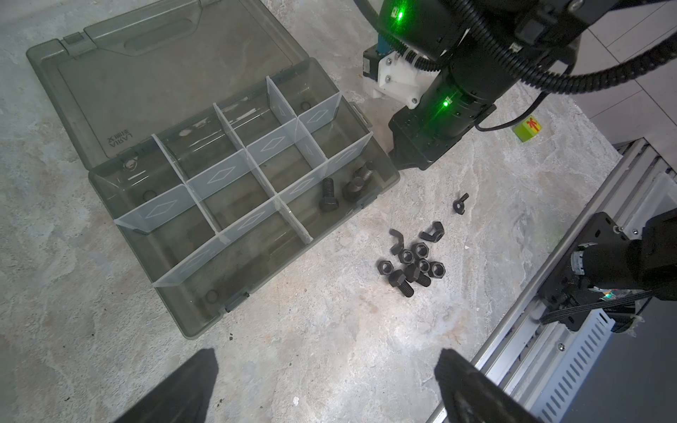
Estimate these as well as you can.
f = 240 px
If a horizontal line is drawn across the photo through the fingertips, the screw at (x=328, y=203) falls above it.
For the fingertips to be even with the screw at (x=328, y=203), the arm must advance 8.8 in.
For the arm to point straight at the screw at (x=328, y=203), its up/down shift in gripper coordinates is 1.2 in down.
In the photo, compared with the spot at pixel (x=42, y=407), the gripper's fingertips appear higher.
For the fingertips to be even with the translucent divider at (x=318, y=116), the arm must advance 11.2 in.
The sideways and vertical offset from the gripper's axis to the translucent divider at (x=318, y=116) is 0.6 in to the left and 2.5 in up.
